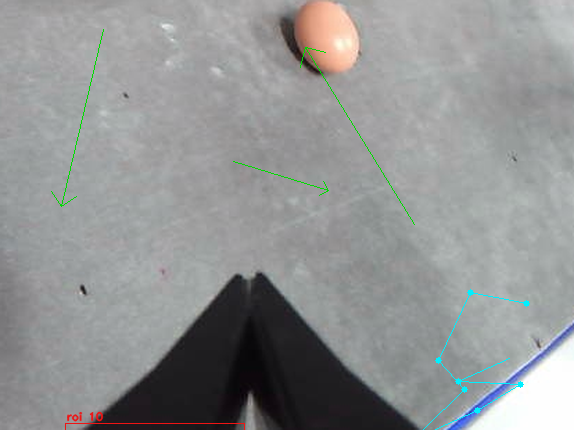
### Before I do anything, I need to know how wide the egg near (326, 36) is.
The egg near (326, 36): about 4.7 cm.

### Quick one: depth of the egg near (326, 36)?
Estimated at 45.6 cm.

